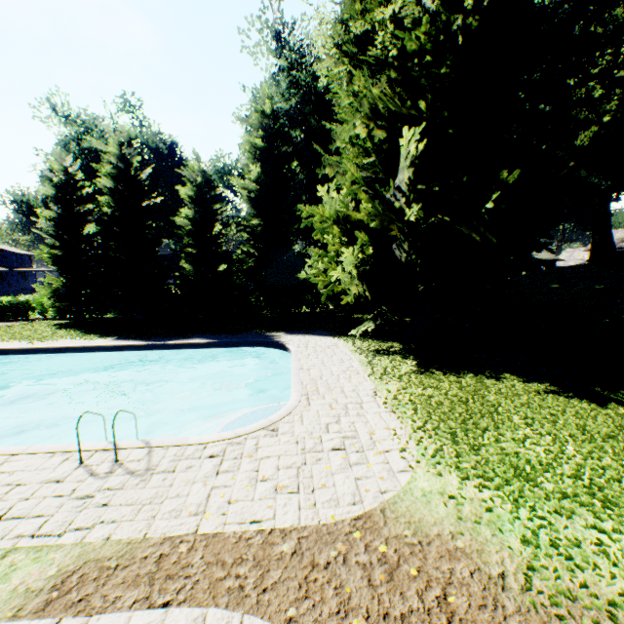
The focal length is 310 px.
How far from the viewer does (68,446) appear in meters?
6.75

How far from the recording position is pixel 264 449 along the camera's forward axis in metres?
6.55

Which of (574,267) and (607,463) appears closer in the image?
(607,463)

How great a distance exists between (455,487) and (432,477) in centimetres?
40

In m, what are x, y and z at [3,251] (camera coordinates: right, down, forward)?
(-60.36, -11.92, 61.03)

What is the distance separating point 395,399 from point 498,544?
475 cm

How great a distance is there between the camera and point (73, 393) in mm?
16406

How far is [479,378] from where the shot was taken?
10344 millimetres

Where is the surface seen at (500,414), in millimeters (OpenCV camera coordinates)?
(4734, 2581, 7828)

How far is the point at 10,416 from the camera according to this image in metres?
14.1

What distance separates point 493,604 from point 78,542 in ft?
17.9

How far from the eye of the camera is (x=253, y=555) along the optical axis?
163 inches

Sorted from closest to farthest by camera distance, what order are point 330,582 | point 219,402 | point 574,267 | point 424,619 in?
point 424,619
point 330,582
point 219,402
point 574,267

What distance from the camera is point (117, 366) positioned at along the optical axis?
1638 centimetres

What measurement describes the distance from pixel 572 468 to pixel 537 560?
2.57m

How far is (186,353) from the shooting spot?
1655 centimetres

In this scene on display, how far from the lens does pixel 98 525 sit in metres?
4.67

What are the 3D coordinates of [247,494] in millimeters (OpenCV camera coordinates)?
(-1090, 3074, 5246)

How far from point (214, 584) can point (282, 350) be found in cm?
1227

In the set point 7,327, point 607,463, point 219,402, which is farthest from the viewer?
point 7,327

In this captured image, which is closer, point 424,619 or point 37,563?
point 424,619

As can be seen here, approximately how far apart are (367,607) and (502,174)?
1199 cm
